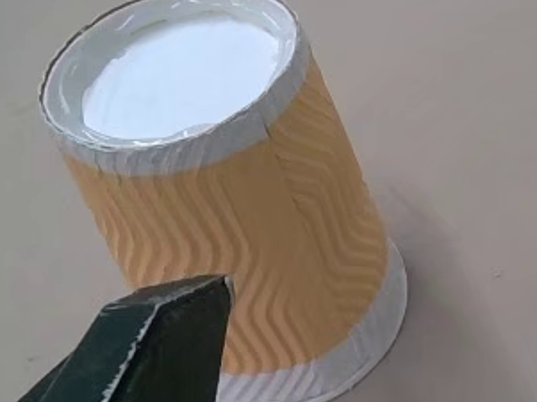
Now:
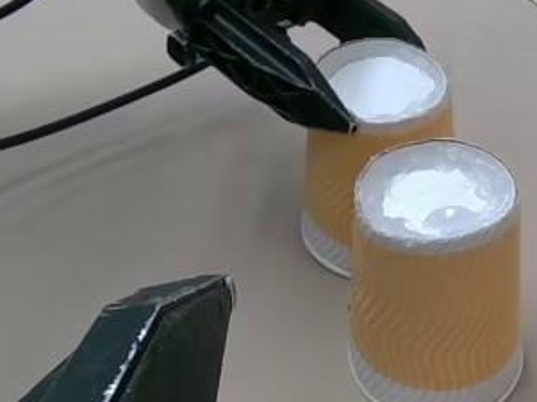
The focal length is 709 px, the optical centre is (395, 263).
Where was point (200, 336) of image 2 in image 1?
on the gripper
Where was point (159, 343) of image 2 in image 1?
on the gripper
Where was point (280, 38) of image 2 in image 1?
out of view
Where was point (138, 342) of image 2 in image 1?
on the gripper
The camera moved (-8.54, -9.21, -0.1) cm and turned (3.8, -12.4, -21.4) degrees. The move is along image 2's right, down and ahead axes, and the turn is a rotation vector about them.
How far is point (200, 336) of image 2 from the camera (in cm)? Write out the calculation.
Match in image 1: it moves with the camera, so can't triangulate
Depth ≈ 8.6 cm
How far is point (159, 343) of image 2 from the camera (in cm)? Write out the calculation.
Match in image 1: it moves with the camera, so can't triangulate
Depth ≈ 7.2 cm
